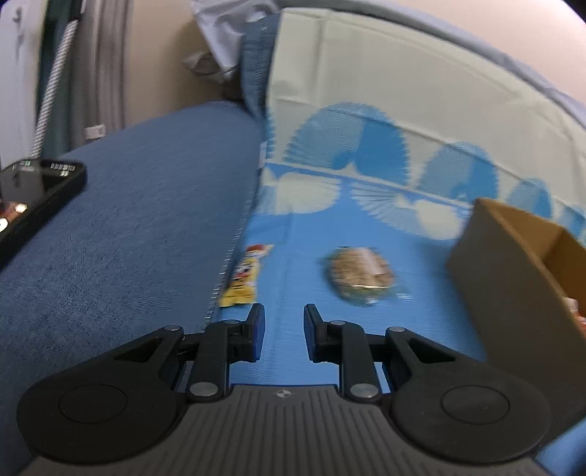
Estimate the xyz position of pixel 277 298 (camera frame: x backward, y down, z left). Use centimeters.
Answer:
(-30.8, 6.2, 0.9)

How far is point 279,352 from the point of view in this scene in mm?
248

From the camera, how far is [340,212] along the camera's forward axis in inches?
19.88

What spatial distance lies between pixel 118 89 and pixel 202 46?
0.28m

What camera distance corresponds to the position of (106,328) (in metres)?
0.09

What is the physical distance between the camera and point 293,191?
1.773 ft

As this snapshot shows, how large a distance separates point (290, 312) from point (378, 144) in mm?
426

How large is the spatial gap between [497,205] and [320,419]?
0.45 meters

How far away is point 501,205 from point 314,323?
16.14 inches

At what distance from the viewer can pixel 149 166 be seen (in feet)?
0.60

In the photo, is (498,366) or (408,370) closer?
(408,370)

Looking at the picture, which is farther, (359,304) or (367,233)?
(367,233)

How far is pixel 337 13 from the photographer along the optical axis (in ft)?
1.43

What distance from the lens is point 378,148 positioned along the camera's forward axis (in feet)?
1.77

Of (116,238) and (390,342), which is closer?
(390,342)

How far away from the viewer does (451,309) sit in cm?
31.9

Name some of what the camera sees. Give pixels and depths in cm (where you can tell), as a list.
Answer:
- yellow packet (245, 276): 30.2 cm
- clear-wrapped brown oval snack (361, 276)

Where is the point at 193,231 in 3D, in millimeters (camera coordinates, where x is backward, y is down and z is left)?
(-188, -9, 66)
